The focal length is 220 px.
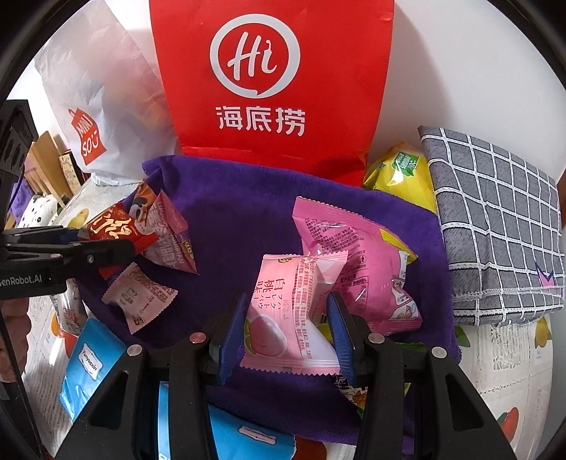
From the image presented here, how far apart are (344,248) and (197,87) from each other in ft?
0.68

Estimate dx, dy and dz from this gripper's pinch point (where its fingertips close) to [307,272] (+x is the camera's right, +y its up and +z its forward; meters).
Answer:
(0.009, 0.021, -0.023)

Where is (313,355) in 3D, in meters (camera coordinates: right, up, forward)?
(0.012, -0.051, 0.088)

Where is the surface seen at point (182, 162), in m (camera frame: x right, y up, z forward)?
(-0.134, 0.100, 0.242)

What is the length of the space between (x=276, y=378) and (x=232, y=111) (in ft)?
0.77

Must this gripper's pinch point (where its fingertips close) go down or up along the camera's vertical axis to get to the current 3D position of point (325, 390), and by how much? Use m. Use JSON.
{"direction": "down", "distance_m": 0.067}

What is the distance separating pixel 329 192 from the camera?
0.21 metres

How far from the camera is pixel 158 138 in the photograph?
0.23 meters

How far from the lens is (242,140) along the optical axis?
210 mm

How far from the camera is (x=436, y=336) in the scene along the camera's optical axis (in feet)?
0.39

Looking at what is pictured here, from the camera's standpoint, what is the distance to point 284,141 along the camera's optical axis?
7.79 inches

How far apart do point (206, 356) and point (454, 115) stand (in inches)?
14.37

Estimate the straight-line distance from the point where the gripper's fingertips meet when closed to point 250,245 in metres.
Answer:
0.09

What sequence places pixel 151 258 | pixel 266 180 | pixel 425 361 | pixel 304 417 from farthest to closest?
pixel 266 180, pixel 151 258, pixel 304 417, pixel 425 361

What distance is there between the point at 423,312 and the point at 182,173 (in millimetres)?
300

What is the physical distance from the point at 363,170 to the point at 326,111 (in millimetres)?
75

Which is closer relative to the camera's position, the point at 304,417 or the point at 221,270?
the point at 304,417

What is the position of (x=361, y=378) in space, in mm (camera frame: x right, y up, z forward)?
(25, -47, 62)

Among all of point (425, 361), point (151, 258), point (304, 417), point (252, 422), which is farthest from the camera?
point (151, 258)

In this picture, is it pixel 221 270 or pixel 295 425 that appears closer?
pixel 295 425

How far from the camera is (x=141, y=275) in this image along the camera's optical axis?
6.58 inches

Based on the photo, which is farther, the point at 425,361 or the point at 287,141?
the point at 287,141

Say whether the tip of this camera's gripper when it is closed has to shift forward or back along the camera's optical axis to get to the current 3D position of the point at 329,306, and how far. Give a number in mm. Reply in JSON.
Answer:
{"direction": "back", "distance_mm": 24}

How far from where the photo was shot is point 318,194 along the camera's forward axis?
215 millimetres

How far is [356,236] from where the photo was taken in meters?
0.14

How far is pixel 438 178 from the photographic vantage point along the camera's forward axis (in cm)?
18.4

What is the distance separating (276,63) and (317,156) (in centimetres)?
9.9
